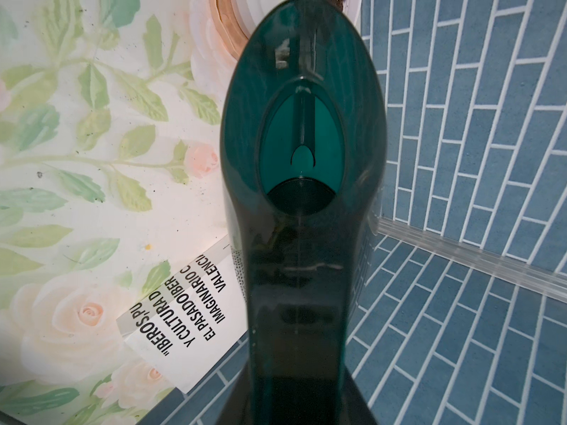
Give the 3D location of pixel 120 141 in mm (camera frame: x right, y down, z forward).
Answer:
(-180, -73, 268)

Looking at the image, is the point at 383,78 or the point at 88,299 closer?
the point at 88,299

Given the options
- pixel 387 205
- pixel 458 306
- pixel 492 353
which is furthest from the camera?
pixel 387 205

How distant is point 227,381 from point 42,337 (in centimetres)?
29.8

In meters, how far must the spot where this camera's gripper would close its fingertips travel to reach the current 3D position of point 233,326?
0.352

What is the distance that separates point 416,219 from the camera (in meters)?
0.630

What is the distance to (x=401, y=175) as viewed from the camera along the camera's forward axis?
596mm

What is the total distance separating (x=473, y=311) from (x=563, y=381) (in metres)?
0.141

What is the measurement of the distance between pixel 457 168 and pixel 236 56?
0.479 metres

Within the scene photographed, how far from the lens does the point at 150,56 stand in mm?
267

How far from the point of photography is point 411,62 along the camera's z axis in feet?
1.529

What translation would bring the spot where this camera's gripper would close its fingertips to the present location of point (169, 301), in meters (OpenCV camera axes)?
(-0.157, 0.057, 0.224)

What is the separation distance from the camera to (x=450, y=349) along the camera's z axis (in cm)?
42.4

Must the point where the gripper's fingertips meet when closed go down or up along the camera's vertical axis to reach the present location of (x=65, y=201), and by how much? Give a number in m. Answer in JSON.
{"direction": "up", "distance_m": 0.064}

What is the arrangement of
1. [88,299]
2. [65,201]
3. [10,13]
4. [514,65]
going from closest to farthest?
1. [10,13]
2. [65,201]
3. [88,299]
4. [514,65]

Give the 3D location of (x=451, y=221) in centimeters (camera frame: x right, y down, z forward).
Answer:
(40.5, 2.1, 57.0)

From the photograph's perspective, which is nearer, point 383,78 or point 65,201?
point 65,201

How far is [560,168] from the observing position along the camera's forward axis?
15.65 inches

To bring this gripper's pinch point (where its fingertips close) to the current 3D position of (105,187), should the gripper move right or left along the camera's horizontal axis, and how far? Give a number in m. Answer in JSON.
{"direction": "left", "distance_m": 0.205}

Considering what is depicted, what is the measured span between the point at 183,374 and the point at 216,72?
408 mm

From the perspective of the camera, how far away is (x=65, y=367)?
287 mm

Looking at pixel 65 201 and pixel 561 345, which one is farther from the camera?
pixel 561 345

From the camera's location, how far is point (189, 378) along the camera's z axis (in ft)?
1.215

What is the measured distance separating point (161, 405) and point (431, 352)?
48.9cm

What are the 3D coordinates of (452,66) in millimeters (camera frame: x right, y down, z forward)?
(303, -244, 429)

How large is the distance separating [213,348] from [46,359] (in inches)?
7.94

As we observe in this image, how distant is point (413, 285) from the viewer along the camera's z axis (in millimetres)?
542
